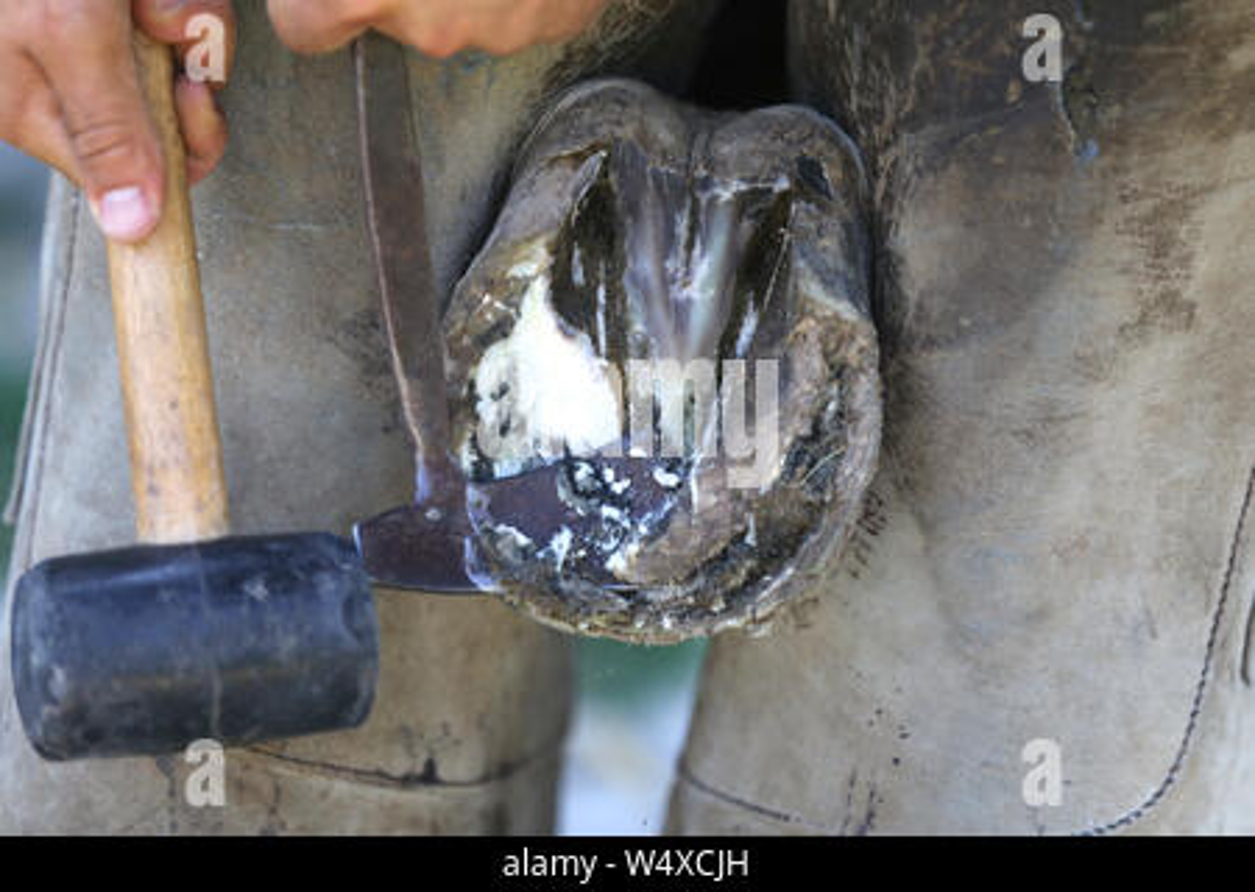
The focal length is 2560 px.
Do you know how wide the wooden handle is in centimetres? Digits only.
2.4

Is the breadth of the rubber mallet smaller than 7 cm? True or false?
false

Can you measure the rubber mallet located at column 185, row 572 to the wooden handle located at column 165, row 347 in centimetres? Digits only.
7.2

